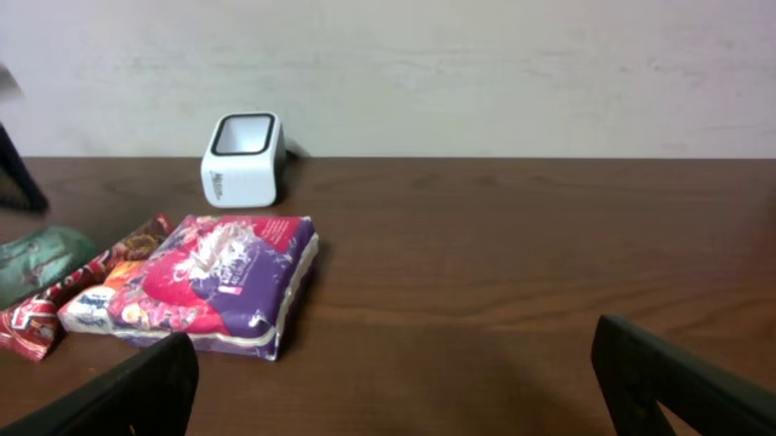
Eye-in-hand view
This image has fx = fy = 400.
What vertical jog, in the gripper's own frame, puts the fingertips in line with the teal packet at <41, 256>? 10 centimetres down.
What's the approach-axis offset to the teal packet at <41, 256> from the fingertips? 22 centimetres.
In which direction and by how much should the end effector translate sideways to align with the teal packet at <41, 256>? 30 centimetres left.
